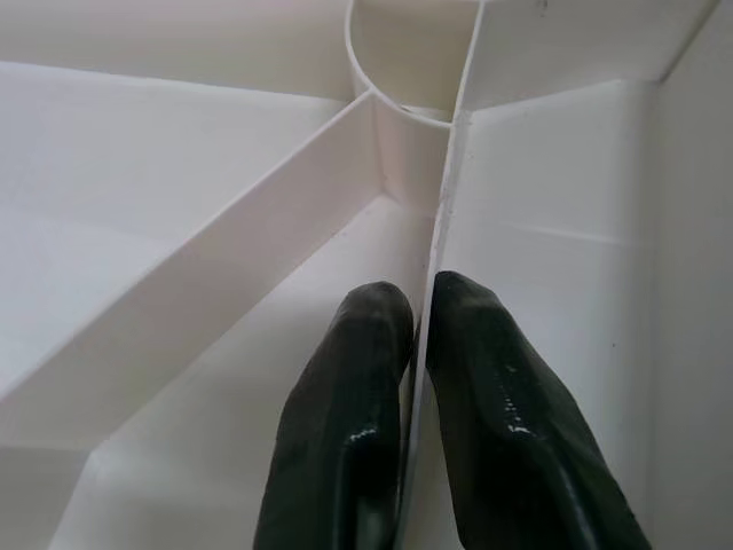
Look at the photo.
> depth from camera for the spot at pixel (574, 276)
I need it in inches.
5.1 inches
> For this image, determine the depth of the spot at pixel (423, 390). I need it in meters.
0.089 meters
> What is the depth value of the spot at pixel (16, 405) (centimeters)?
11.0 centimeters
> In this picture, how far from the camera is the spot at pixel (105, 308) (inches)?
4.5 inches
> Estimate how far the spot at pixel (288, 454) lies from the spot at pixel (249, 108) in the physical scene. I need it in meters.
0.153 meters
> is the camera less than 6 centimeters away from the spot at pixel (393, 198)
no
